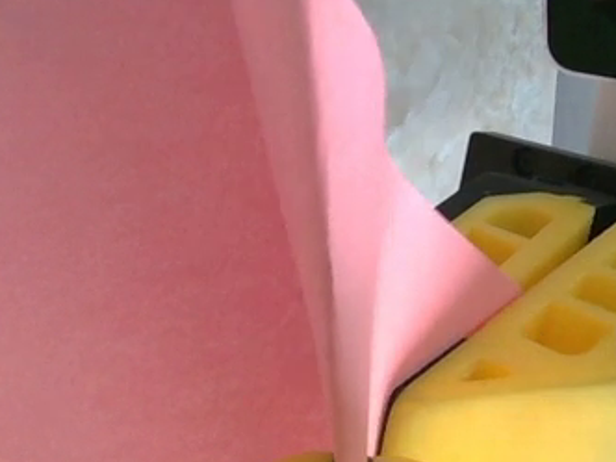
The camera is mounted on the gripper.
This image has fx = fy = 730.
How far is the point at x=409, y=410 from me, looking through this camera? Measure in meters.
approximately 0.097 m
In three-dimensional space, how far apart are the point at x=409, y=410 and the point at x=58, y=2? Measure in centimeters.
approximately 12.3 cm
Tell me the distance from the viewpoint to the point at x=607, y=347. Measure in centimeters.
approximately 10.1 cm
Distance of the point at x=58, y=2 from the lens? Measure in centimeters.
approximately 16.5 cm
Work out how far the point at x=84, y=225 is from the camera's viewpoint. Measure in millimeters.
approximately 167 mm
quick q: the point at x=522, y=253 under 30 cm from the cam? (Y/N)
Y
